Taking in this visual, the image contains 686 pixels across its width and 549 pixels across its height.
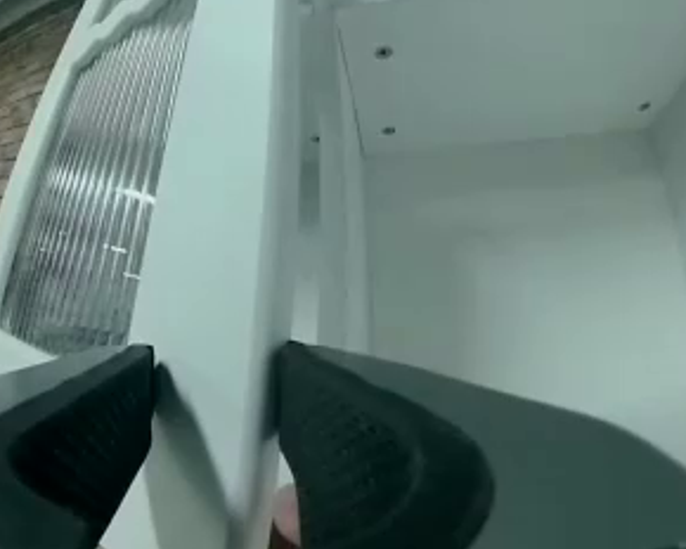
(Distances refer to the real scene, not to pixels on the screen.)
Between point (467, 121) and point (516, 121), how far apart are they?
0.199 feet

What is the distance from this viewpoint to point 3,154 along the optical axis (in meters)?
0.659

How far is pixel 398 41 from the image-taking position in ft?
0.854

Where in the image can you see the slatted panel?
(88,164)

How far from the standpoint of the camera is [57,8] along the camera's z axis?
0.793 m

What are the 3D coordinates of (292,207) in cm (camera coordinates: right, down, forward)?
(-1.6, -2.1, 11.3)

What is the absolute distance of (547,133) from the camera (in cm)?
41.6

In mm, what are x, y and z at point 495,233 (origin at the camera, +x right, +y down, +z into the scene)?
(176, -41, 425)

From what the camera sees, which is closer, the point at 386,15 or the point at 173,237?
the point at 173,237

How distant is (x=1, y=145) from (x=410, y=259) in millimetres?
1112

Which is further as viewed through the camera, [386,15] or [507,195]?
[507,195]

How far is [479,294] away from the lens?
1.370ft

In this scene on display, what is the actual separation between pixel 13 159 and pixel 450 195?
1031 mm

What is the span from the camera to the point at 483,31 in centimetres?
25.4

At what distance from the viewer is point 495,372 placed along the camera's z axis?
1.323ft

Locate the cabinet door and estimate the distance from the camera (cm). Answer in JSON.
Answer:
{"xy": [230, 164], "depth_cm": 11.1}

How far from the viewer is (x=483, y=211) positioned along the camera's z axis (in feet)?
1.413

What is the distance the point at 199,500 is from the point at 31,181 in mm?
230

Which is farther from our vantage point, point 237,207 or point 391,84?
point 391,84
